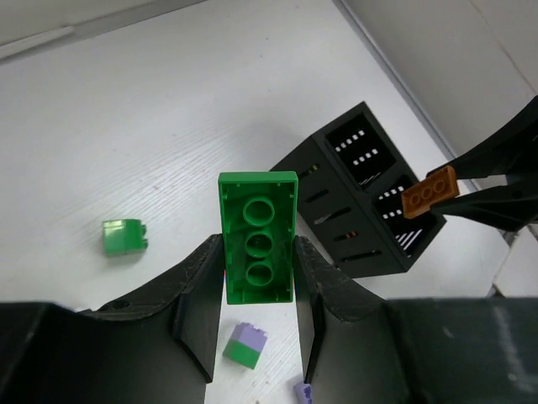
Suppose a radar at the camera lens pinged once. Would the echo off the green brick located at (236, 351) arrive before the echo off the green lego located at (258, 201)?
[1] yes
[2] no
Answer:
2
Looking from the bottom of the picture upward, is the green lego located at (258, 201) seen earlier than the green brick located at (236, 351)?
[1] yes
[2] no
Answer:
2
If this photo were rotated 180 degrees, would the orange brick located at (440, 187) end up right of centre?
[1] yes
[2] no
Answer:
2
If the orange brick located at (440, 187) is dragged toward the green lego located at (258, 201), which side of the orange brick located at (440, 187) leads, right or left?
[1] left
[2] right
Answer:
1
Suppose the green lego located at (258, 201) and the black container located at (380, 236) traded containers that were each made to measure. Which would end up with spare room, the black container located at (380, 236) or the green lego located at (258, 201)?
[1] the green lego
[2] the black container
Answer:
1
If someone claimed the green lego located at (258, 201) is larger than the black container located at (380, 236), would they be in error?
[1] yes
[2] no
Answer:
1
